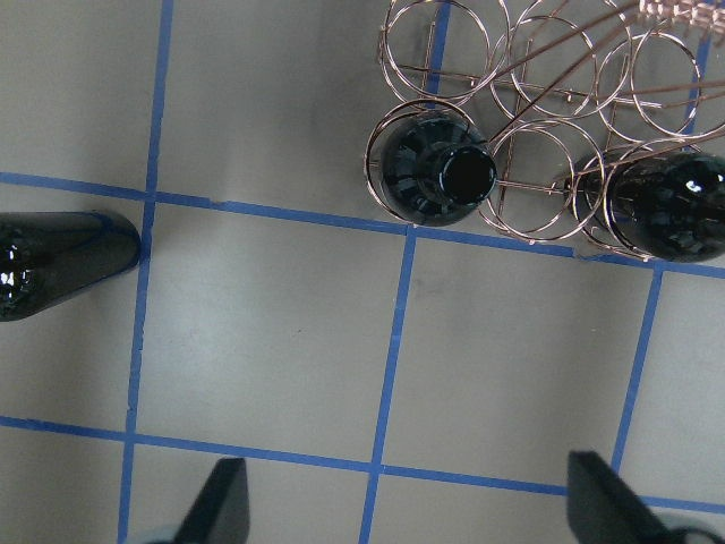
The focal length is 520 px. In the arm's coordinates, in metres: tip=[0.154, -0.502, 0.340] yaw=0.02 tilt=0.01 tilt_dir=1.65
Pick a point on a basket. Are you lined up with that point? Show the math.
Basket: at (532, 69)
Where the gripper would land: (379, 302)
Offset right in the picture ≈ 0.142 m
Offset up in the picture ≈ 0.210 m
Picture right, in the arm's axes = (cos(yaw), sin(yaw)) = (cos(0.02), sin(0.02)) = (1.000, 0.020)
Picture up, in the arm's axes = (-sin(yaw), cos(yaw)) = (-0.020, 1.000)
Move = offset right × picture right + offset up × picture up = 0.142 × (1.000, 0.020) + 0.210 × (-0.020, 1.000) = (0.138, 0.213) m
Target = tip + move = (0.154, -0.502) + (0.138, 0.213) = (0.292, -0.289) m
Length of the move = √(0.138² + 0.213²) = 0.254 m
Lined up (within 0.02 m)? 0.254 ≥ 0.02, so no
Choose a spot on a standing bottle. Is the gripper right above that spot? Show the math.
Standing bottle: at (58, 266)
Where the gripper would land: (379, 302)
Offset right in the picture ≈ -0.219 m
Offset up in the picture ≈ 0.049 m
Picture right, in the arm's axes = (cos(yaw), sin(yaw)) = (cos(0.02), sin(0.02)) = (1.000, 0.020)
Picture up, in the arm's axes = (-sin(yaw), cos(yaw)) = (-0.020, 1.000)
Move = offset right × picture right + offset up × picture up = -0.219 × (1.000, 0.020) + 0.049 × (-0.020, 1.000) = (-0.220, 0.045) m
Target = tip + move = (0.154, -0.502) + (-0.220, 0.045) = (-0.066, -0.457) m
Length of the move = √((-0.220)² + 0.045²) = 0.225 m
Lined up (within 0.02 m)? 0.225 ≥ 0.02, so no
